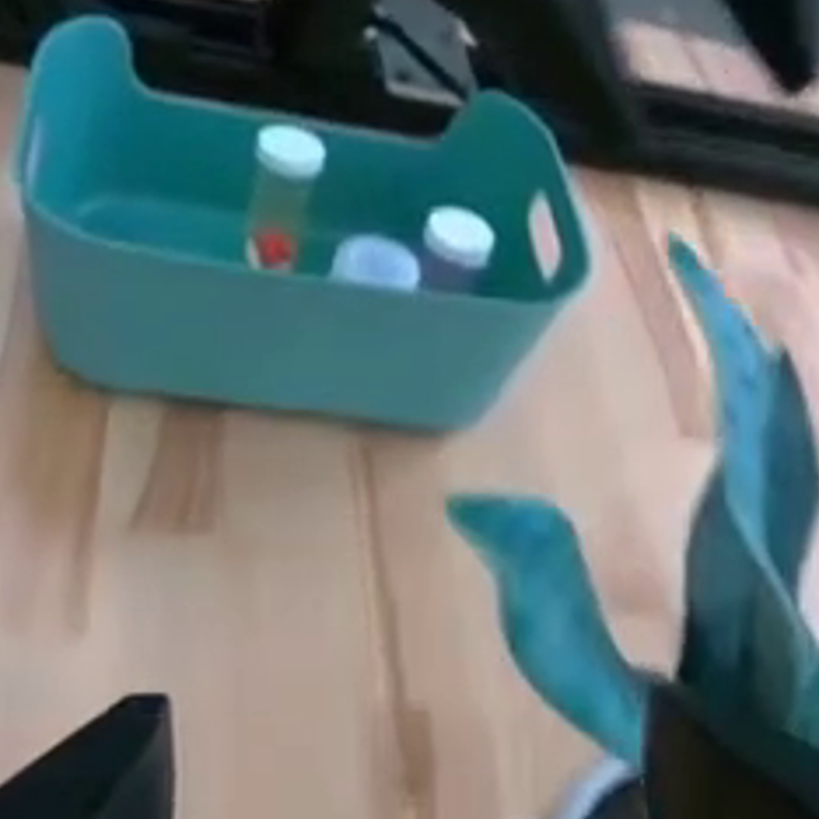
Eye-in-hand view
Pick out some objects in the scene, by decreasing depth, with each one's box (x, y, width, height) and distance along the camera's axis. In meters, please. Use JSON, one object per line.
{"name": "teal plastic bin", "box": [14, 18, 574, 412], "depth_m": 0.491}
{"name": "small bottle", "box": [245, 126, 81, 147], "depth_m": 0.442}
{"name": "small bottle", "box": [424, 206, 73, 88], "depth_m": 0.432}
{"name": "small bottle", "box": [329, 234, 91, 56], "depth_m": 0.413}

